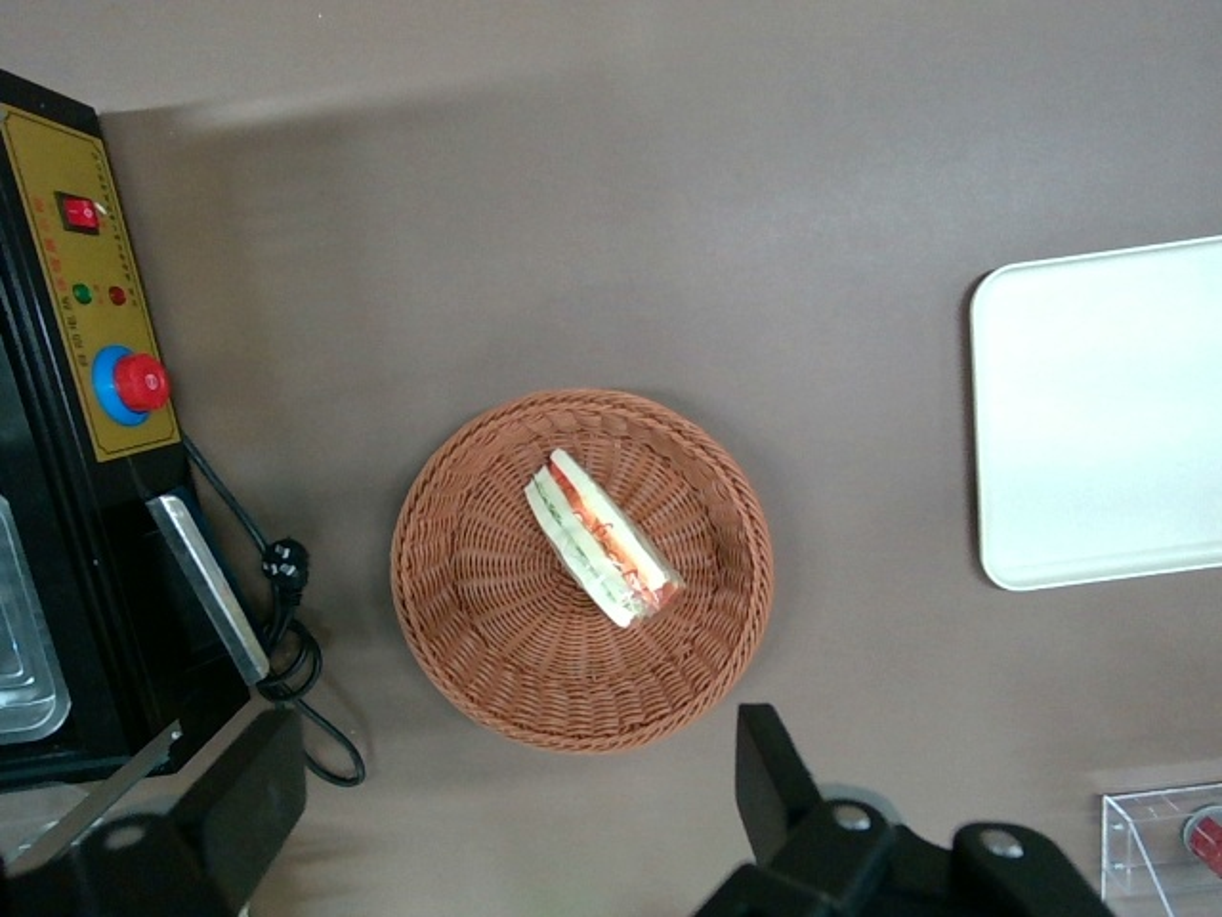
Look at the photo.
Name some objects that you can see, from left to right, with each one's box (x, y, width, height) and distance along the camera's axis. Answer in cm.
- clear plastic container: [0, 495, 71, 250]; 50.1 cm
- black power cable: [183, 436, 184, 351]; 60.0 cm
- brown wicker basket: [391, 390, 382, 363]; 62.0 cm
- white tray: [970, 237, 252, 353]; 58.3 cm
- clear plastic box: [1100, 783, 122, 134]; 66.7 cm

